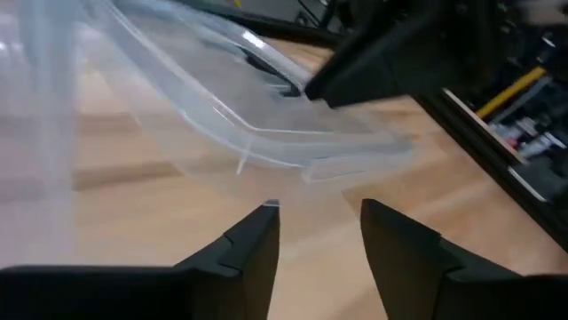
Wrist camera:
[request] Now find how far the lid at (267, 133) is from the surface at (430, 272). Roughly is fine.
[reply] The actual distance between the surface at (430, 272) and the lid at (267, 133) is close to 0.20 m.
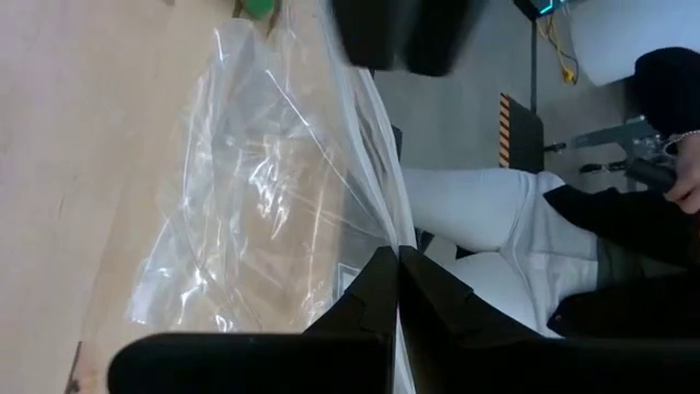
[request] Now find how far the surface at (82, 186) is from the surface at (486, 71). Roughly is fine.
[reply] The actual distance between the surface at (486, 71) and the surface at (82, 186) is close to 2.05 m.
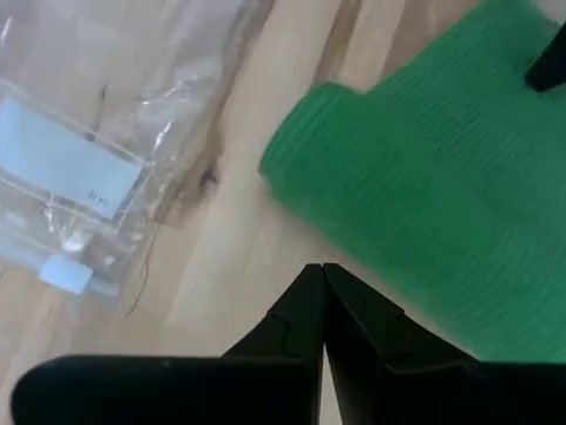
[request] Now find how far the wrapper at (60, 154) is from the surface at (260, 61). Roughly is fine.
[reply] The actual distance between the surface at (260, 61) and the wrapper at (60, 154) is close to 0.08 m.
